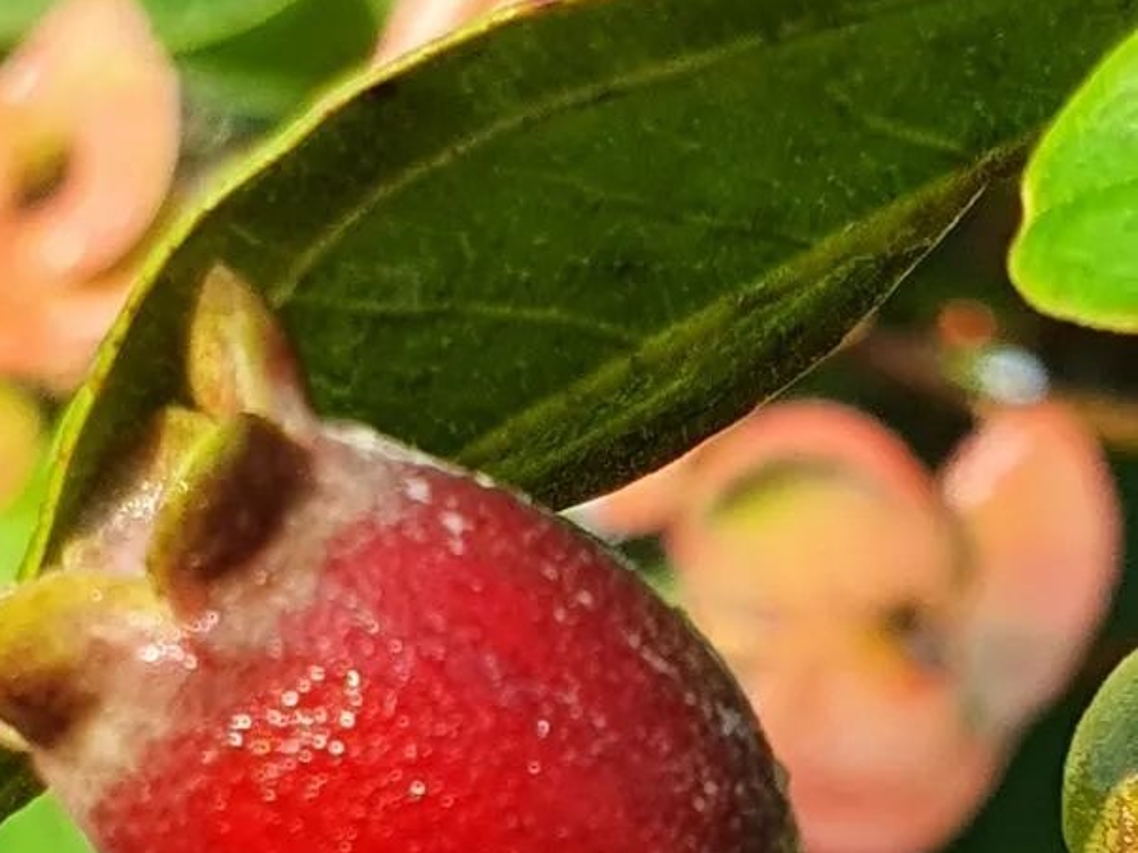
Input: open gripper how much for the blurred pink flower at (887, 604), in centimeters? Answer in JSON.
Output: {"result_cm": 1.6}
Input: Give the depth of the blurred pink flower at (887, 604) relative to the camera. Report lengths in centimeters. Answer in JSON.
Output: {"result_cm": 14.0}
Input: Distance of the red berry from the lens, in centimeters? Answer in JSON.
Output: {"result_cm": 6.7}
